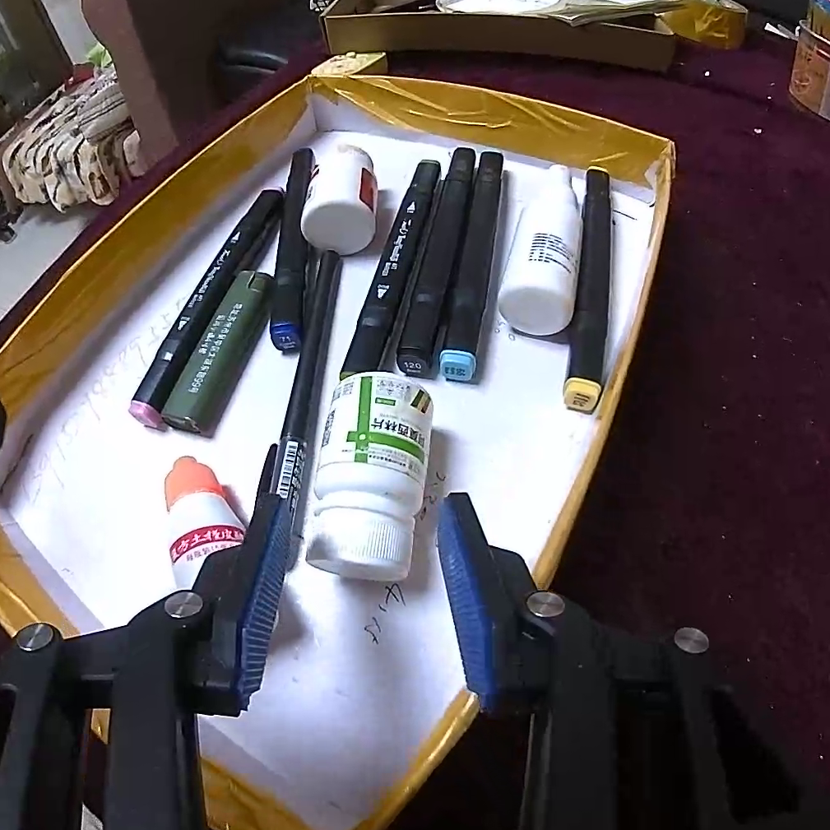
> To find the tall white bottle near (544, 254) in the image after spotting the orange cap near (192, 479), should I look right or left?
right
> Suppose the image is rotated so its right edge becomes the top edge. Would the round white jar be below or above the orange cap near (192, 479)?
above
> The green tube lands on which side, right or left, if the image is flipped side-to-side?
right
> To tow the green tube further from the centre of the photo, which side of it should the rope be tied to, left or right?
left
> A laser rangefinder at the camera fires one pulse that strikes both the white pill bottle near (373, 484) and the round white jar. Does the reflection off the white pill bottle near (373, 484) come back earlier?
yes
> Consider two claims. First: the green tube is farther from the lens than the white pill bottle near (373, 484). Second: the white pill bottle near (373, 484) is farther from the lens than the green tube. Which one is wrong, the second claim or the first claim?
the second claim
